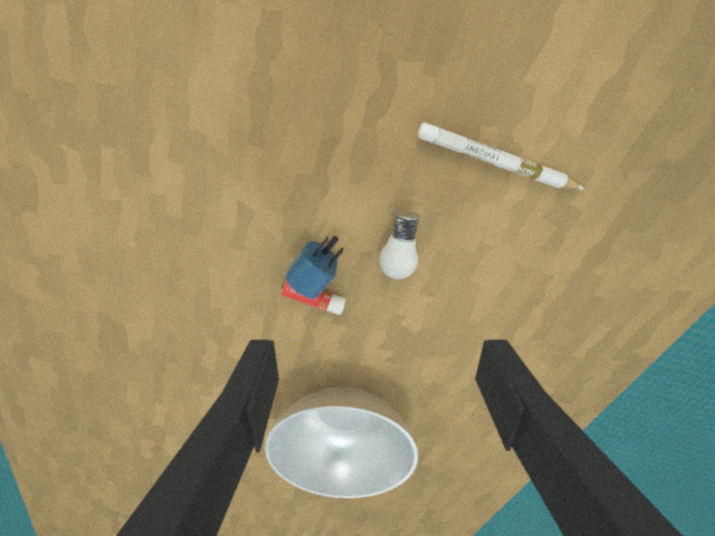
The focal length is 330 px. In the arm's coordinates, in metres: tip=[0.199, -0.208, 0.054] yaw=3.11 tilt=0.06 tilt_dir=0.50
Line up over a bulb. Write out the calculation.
Bulb: at (401, 246)
Going straight down, the gripper lands at: (375, 233)
Gap right in the picture ≈ 0.017 m
Gap up in the picture ≈ 0.001 m
Picture right, in the arm's axes = (cos(yaw), sin(yaw)) = (cos(3.11), sin(3.11)) = (-1.000, 0.032)
Picture up, in the arm's axes = (-sin(yaw), cos(yaw)) = (-0.032, -1.000)
Move = gap right × picture right + gap up × picture up = 0.017 × (-1.000, 0.032) + 0.001 × (-0.032, -1.000) = (-0.017, 0.000) m
Target = tip + move = (0.199, -0.208) + (-0.017, 0.000) = (0.182, -0.208) m
Distance to move = √((-0.017)² + 0.000²) = 0.017 m
Lined up to begin with (within 0.02 m)? 0.017 < 0.02, so yes
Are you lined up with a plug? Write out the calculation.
Plug: at (313, 268)
Going straight down, the gripper lands at: (375, 233)
Gap right in the picture ≈ -0.041 m
Gap up in the picture ≈ -0.010 m
Picture right, in the arm's axes = (cos(yaw), sin(yaw)) = (cos(3.11), sin(3.11)) = (-1.000, 0.032)
Picture up, in the arm's axes = (-sin(yaw), cos(yaw)) = (-0.032, -1.000)
Move = gap right × picture right + gap up × picture up = -0.041 × (-1.000, 0.032) + (-0.010) × (-0.032, -1.000) = (0.041, 0.009) m
Target = tip + move = (0.199, -0.208) + (0.041, 0.009) = (0.240, -0.199) m
Distance to move = √(0.041² + 0.009²) = 0.042 m
Lined up (within 0.02 m)? 0.042 ≥ 0.02, so no
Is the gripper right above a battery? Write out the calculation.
Battery: at (322, 302)
Going straight down, the gripper lands at: (375, 233)
Gap right in the picture ≈ -0.040 m
Gap up in the picture ≈ -0.053 m
Picture right, in the arm's axes = (cos(yaw), sin(yaw)) = (cos(3.11), sin(3.11)) = (-1.000, 0.032)
Picture up, in the arm's axes = (-sin(yaw), cos(yaw)) = (-0.032, -1.000)
Move = gap right × picture right + gap up × picture up = -0.040 × (-1.000, 0.032) + (-0.053) × (-0.032, -1.000) = (0.042, 0.052) m
Target = tip + move = (0.199, -0.208) + (0.042, 0.052) = (0.241, -0.156) m
Distance to move = √(0.042² + 0.052²) = 0.067 m
Lined up (within 0.02 m)? 0.067 ≥ 0.02, so no
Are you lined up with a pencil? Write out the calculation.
Pencil: at (495, 156)
Going straight down, the gripper lands at: (375, 233)
Gap right in the picture ≈ 0.073 m
Gap up in the picture ≈ 0.057 m
Picture right, in the arm's axes = (cos(yaw), sin(yaw)) = (cos(3.11), sin(3.11)) = (-1.000, 0.032)
Picture up, in the arm's axes = (-sin(yaw), cos(yaw)) = (-0.032, -1.000)
Move = gap right × picture right + gap up × picture up = 0.073 × (-1.000, 0.032) + 0.057 × (-0.032, -1.000) = (-0.075, -0.055) m
Target = tip + move = (0.199, -0.208) + (-0.075, -0.055) = (0.124, -0.263) m
Distance to move = √((-0.075)² + (-0.055)²) = 0.093 m
Lined up (within 0.02 m)? 0.093 ≥ 0.02, so no
